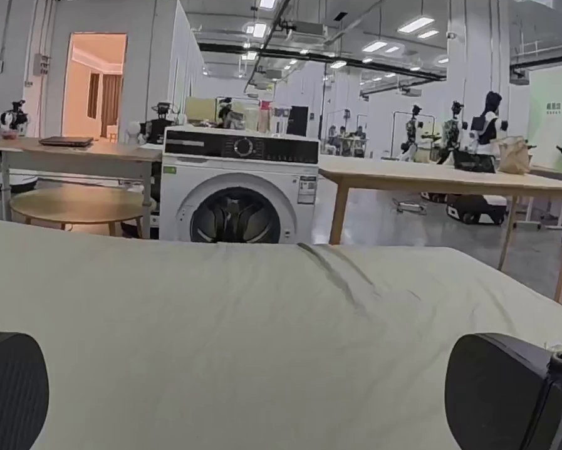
> between the surface at column 361, row 224 and the surface at column 307, row 105 which is further from camera
Depth comparison of the surface at column 361, row 224 and the surface at column 307, row 105: the farther is the surface at column 307, row 105.
> between the surface at column 312, row 199 and the surface at column 22, row 36 which is further from camera
Depth comparison of the surface at column 312, row 199 and the surface at column 22, row 36: the farther is the surface at column 22, row 36.
> between the surface at column 192, row 166 and the surface at column 165, row 20 which is further from camera
Depth comparison of the surface at column 192, row 166 and the surface at column 165, row 20: the farther is the surface at column 165, row 20.
> Taking depth into account, what's the distance between the surface at column 192, row 166 and the surface at column 22, row 36? Measure in feet. Round it.
The distance of the surface at column 192, row 166 from the surface at column 22, row 36 is about 19 ft.
> How far away does the surface at column 385, row 43 sit from the point where this was shot? Measure in feet. Round it.
From the lens, the surface at column 385, row 43 is about 25 ft away.
> Kindly provide the distance between the surface at column 307, row 105 and the surface at column 385, row 43. Measure in feet. Round it.
The straight-line distance between the surface at column 307, row 105 and the surface at column 385, row 43 is 8 ft.
